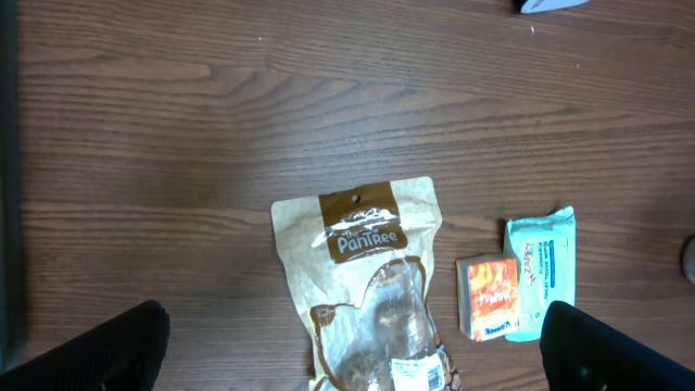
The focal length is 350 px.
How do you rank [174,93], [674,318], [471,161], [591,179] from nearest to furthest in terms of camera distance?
1. [174,93]
2. [471,161]
3. [591,179]
4. [674,318]

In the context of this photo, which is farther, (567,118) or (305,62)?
(567,118)

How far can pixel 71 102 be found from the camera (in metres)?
0.280

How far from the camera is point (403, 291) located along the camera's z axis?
324 mm

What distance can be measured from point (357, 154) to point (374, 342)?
6.82 inches

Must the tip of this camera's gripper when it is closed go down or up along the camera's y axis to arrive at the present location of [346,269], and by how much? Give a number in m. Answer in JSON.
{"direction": "down", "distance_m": 0.029}

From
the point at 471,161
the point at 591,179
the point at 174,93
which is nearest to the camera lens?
the point at 174,93

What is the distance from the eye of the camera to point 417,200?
33.2cm

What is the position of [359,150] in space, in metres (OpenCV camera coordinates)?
(0.011, -0.042, 0.328)

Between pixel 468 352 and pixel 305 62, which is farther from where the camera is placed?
pixel 468 352

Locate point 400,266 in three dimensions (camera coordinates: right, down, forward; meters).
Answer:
(0.046, 0.063, 0.314)

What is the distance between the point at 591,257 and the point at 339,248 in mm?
288

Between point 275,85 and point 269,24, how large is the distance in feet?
0.174

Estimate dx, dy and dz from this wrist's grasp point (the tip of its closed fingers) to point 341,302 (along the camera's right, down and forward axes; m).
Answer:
(-0.005, 0.061, 0.220)

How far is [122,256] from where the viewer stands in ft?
0.962

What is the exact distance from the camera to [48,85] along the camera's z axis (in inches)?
10.90

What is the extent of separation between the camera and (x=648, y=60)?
0.387 meters

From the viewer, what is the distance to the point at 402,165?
1.106ft

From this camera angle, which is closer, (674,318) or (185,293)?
(185,293)

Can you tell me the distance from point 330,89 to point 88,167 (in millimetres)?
212

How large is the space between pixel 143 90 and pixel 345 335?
27.4 centimetres

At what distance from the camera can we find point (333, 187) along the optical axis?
32.5cm

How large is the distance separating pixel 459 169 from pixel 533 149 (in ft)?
0.283

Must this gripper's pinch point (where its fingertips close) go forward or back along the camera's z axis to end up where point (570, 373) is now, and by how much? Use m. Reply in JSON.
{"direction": "back", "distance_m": 0.018}

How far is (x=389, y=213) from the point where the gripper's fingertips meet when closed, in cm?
22.7

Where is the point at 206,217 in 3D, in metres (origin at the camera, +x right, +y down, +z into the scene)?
(-0.123, 0.019, 0.305)

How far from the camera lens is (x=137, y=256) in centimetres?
29.6
